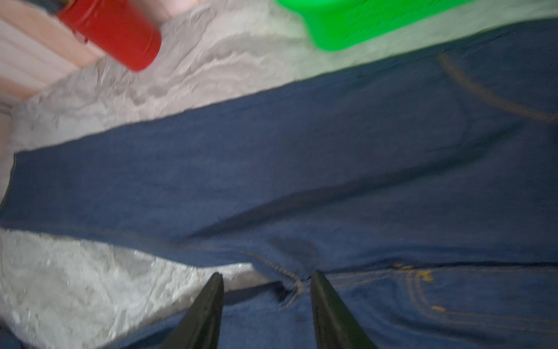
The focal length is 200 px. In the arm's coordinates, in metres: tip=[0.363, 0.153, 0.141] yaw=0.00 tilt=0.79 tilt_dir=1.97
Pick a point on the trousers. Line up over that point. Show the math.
Trousers: pixel (271, 151)
Where the gripper would land: (299, 254)
Error right in the picture ≈ -0.036 m
Error up in the picture ≈ 0.107 m
Picture right, in the arm's axes = (cos(yaw), sin(yaw)) = (cos(0.00), sin(0.00)) = (1.000, 0.000)
Picture up, in the arm's axes = (-sin(yaw), cos(yaw)) = (0.000, 1.000)
Move = error right × picture right + error up × picture up = -0.036 × (1.000, 0.000) + 0.107 × (0.000, 1.000) = (-0.036, 0.107) m
New position = tip + move = (0.363, 0.153) + (-0.036, 0.107) = (0.327, 0.260) m
Distance to move = √((-0.036)² + 0.107²) = 0.113 m
Lined up to begin with (within 0.02 m)? 0.113 ≥ 0.02, so no
